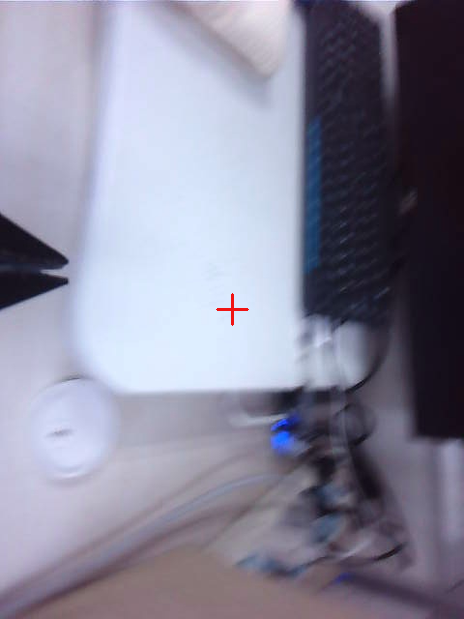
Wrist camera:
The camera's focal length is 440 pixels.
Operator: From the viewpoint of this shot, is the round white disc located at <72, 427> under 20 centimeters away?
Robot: no
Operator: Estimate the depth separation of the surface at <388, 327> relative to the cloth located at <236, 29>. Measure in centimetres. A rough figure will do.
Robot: around 16 centimeters
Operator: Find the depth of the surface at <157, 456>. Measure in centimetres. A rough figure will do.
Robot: around 38 centimeters
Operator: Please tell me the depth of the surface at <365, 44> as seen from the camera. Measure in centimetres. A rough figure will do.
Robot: around 59 centimeters
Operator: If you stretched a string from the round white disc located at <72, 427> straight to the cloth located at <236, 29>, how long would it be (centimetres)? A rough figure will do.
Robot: around 37 centimeters
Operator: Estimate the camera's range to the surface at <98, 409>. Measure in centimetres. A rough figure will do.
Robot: around 34 centimeters
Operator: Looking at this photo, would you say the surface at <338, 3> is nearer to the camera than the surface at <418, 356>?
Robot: no
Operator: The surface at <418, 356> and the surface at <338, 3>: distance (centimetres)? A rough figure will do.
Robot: around 46 centimeters
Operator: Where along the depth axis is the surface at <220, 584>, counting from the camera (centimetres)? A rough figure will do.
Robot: around 31 centimeters
